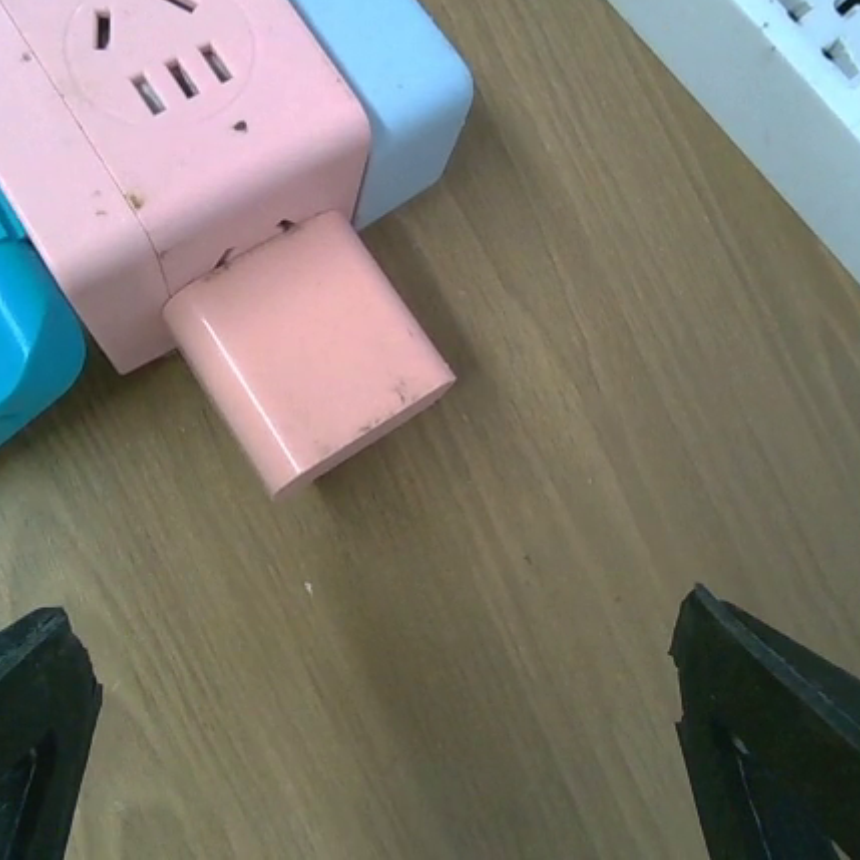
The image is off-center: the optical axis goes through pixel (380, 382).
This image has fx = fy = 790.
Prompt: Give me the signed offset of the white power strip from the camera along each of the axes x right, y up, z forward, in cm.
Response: (11.2, 7.8, 19.3)

